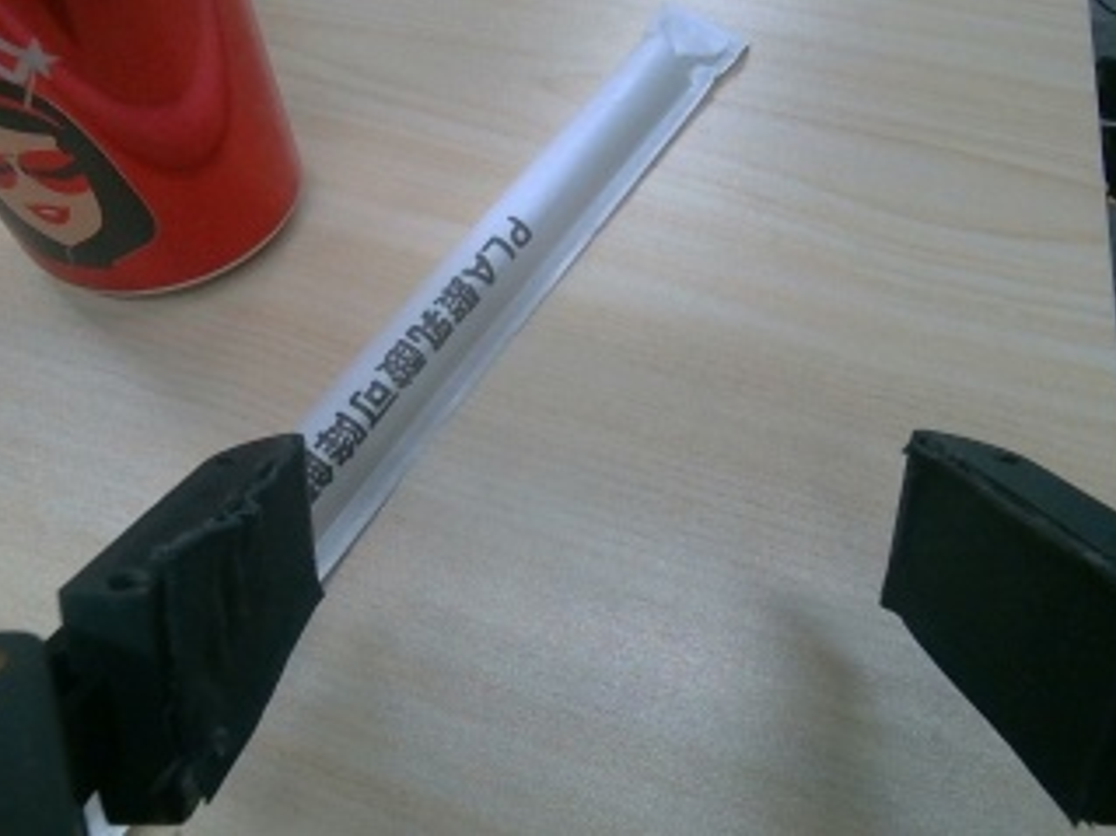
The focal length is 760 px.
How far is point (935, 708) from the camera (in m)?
0.11
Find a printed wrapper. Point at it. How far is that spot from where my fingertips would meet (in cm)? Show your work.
Where the fingertips would meet: at (590, 460), depth ~ 11.2 cm
Printed wrapper: at (491, 327), depth ~ 14.1 cm
Ahead = object depth - fingertip depth = 14.1 - 11.2 = 2.9 cm
Right of the fingertips ~ -1.6 cm
Down from the fingertips ~ -2.3 cm
Straight-line distance = sqrt(ahead**2 + right**2 + down**2) = sqrt(2.9**2 + (-1.6)**2 + (-2.3)**2) = 4.0 cm
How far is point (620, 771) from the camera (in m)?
0.11
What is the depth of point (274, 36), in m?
0.20
